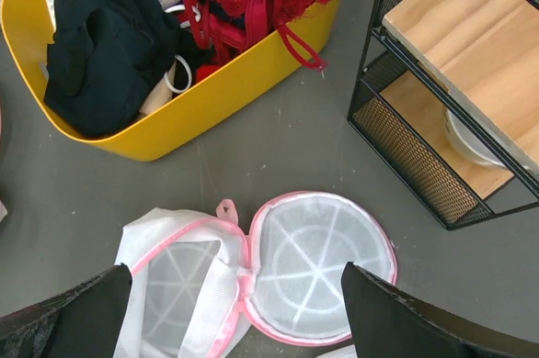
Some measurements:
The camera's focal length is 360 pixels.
**Does reaching the black garment seen at (101, 55) mean moving the hand left or right?**
Hmm, left.

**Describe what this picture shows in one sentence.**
Between two dark gripper fingers, an open white mesh bag with pink trim lies on a grey floor, near a yellow tub of black and red fabric items and a black metal rack with wooden shelves.

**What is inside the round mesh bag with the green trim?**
The trim is pink, and the bag looks empty.

**What's the approach distance from the fingertips to the black garment seen at (101, 55)?**
Roughly 25.0 centimetres ahead of the tips.

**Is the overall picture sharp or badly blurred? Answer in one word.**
Sharp

**Forward distance along the gripper's axis, fingertips to the red garment seen at (254, 18)?**
Around 22.1 centimetres forward.

